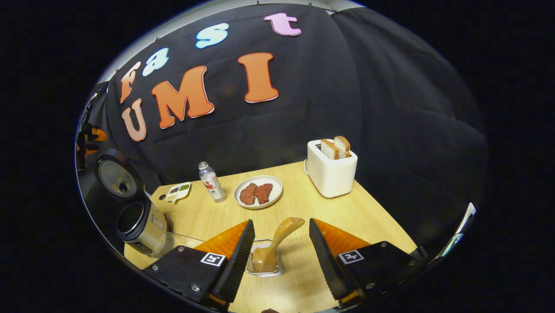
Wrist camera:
Which sits in front relative to the camera, the small divided dish at (179, 192) or the wooden table at (304, 204)?
the wooden table
is the camera less than 10 in away from the bottle at (212, 181)
no
Taking depth into account, what's the distance between the wooden table at (304, 204) and the small divided dish at (179, 192)? Round it.
25 in
